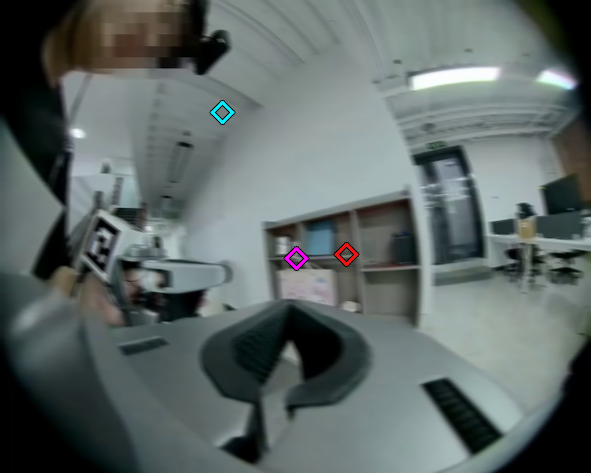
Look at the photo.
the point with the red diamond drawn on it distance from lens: 62.7 cm
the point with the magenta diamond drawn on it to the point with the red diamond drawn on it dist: 27.5 cm
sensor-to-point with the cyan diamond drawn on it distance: 136.1 cm
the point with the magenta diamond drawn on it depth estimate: 76.6 cm
